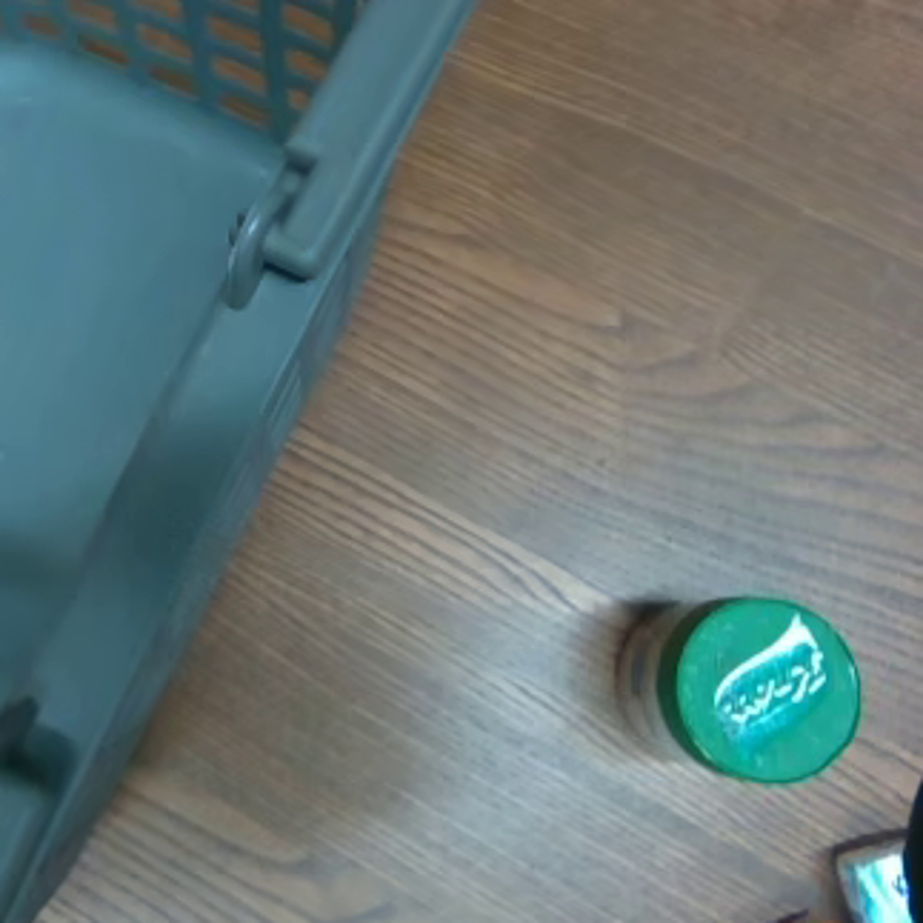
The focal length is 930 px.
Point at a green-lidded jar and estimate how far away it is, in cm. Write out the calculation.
Location: (735, 664)
Opposite edges: (741, 598), (741, 775)
Size in the image = 775 - 598 = 177 px
Actual size ≈ 6.1 cm
Depth = focal length · actual size / size in the image = 930 · 6.1 / 177 = 32.1 cm
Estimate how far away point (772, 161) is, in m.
0.452
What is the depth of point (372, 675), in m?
0.412
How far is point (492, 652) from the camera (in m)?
0.412
